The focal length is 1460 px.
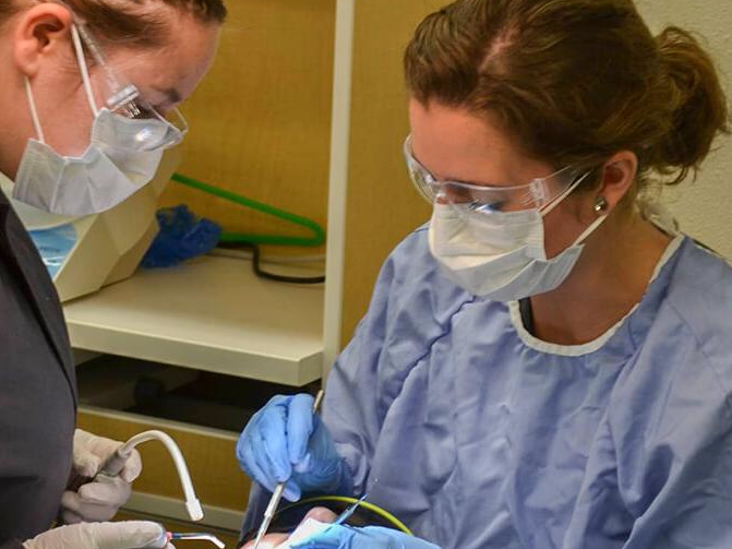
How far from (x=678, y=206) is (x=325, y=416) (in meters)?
0.68

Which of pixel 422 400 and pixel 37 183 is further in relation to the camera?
pixel 422 400

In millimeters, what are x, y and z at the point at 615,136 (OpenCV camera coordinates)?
(243, -134, 1432)

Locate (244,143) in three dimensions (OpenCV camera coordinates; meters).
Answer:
(-0.20, -0.22, 2.40)

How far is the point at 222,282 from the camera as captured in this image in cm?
226

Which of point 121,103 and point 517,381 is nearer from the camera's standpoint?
point 121,103

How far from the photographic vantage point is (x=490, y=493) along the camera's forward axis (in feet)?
4.99

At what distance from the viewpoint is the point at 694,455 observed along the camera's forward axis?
136 centimetres

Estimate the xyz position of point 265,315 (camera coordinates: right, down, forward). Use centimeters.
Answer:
(-14, 6, 207)

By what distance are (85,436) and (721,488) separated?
721 mm

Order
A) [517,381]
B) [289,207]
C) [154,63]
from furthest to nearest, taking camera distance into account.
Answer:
[289,207] > [517,381] > [154,63]

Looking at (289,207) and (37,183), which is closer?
(37,183)

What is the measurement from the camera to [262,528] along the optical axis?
1.54 m

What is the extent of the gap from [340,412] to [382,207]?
0.27 m

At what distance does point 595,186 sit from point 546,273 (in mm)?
100

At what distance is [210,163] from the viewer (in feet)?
7.96

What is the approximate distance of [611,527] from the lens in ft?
4.73

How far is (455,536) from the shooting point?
154 centimetres

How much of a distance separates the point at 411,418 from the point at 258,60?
932 mm

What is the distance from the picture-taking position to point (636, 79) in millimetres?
1442

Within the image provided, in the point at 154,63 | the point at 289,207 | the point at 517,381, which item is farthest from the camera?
the point at 289,207

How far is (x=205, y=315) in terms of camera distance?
2055 mm

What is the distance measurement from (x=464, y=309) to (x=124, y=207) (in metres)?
0.71
